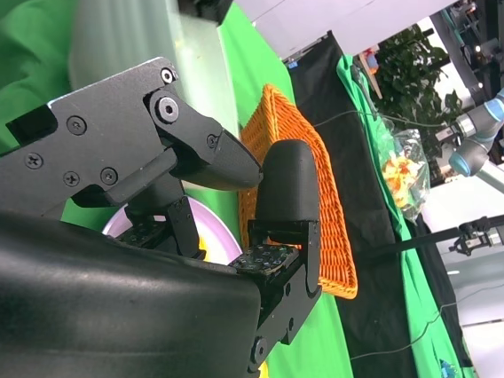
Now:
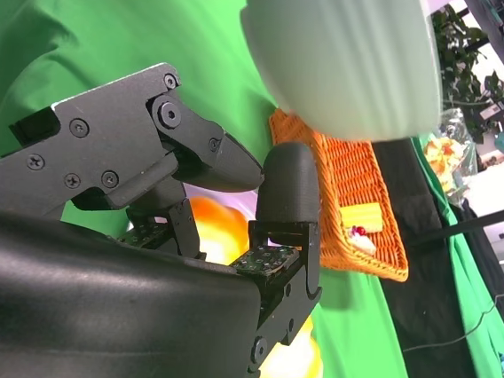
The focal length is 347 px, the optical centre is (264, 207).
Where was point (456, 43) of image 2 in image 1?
[421, 61]
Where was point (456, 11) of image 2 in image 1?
[422, 30]
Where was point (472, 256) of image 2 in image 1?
[422, 269]
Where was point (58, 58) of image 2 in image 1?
[29, 86]
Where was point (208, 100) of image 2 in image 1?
hidden
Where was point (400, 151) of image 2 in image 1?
[361, 166]
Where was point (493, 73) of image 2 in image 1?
[453, 91]
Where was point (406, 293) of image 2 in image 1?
[360, 303]
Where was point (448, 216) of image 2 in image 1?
[401, 232]
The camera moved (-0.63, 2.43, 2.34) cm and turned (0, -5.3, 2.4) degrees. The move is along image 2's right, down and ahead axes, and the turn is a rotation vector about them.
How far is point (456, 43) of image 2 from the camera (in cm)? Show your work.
In image 1: (421, 61)
Lens distortion: small
Corrected for the turn = (421, 61) rotated by (0, 5.3, -2.4) degrees = (455, 47)
Shift in y = 47 - 43 = 4 px, too small to triangulate
Depth: about 366.9 cm
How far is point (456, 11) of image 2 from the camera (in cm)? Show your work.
In image 1: (422, 30)
Lens distortion: small
Corrected for the turn = (422, 30) rotated by (0, 5.3, -2.4) degrees = (454, 14)
Shift in y = 14 - 11 = 3 px, too small to triangulate
Depth: about 376.6 cm
